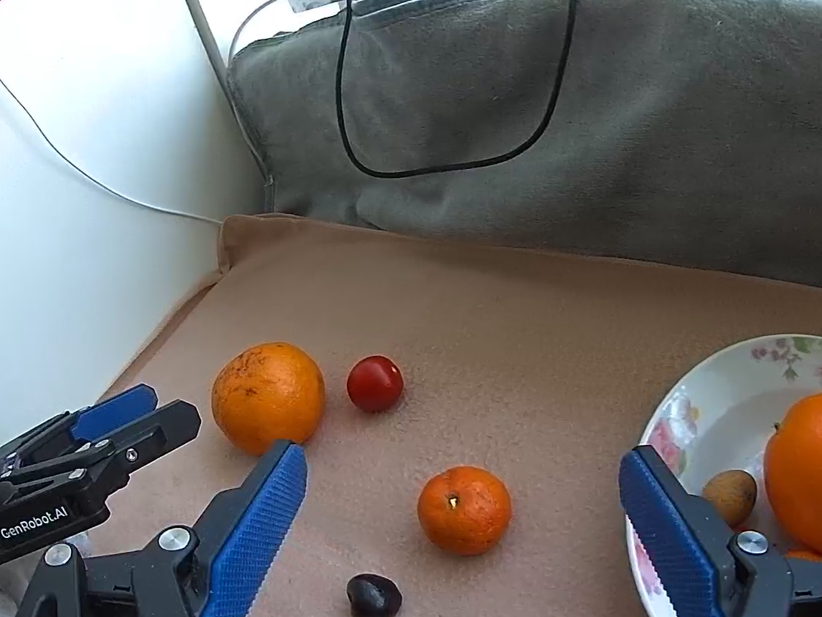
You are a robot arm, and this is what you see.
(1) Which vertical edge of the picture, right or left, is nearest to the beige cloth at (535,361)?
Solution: Right
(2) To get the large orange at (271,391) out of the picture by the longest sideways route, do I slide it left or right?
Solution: Right
